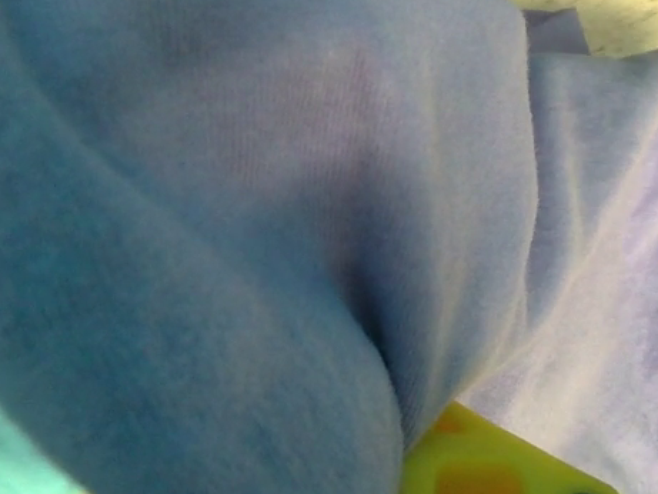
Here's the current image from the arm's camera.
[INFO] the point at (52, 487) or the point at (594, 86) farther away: the point at (52, 487)
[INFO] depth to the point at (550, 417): 21 cm
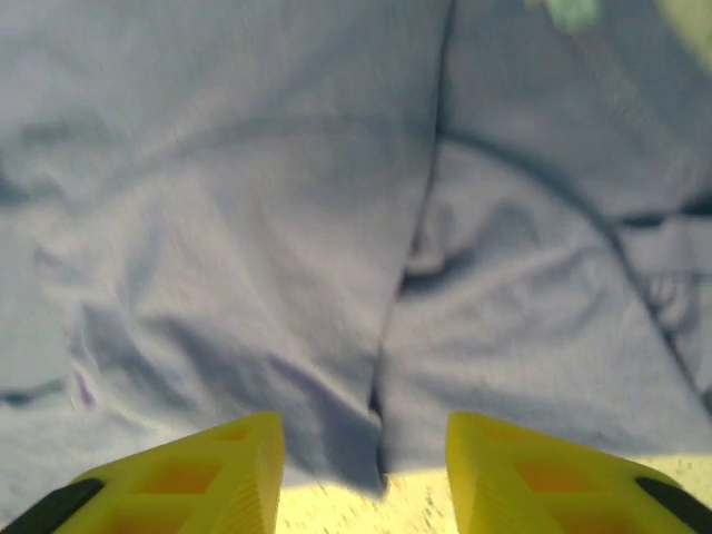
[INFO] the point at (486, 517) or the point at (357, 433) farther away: the point at (357, 433)
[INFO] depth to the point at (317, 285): 18 cm
